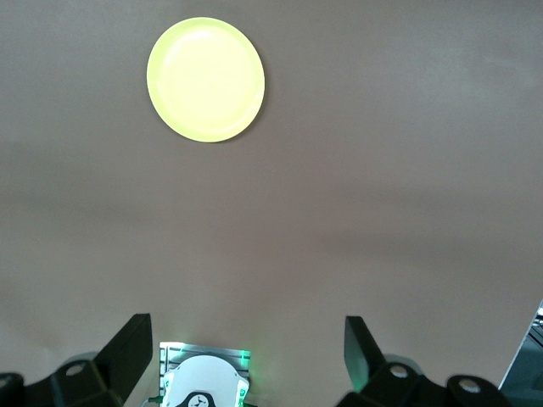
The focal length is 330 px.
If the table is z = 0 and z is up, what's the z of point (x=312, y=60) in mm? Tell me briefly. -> Point (x=312, y=60) is 0 mm above the table.
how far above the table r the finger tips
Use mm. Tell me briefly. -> The fingertips are 430 mm off the table.
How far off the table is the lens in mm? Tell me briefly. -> The camera is 566 mm above the table.
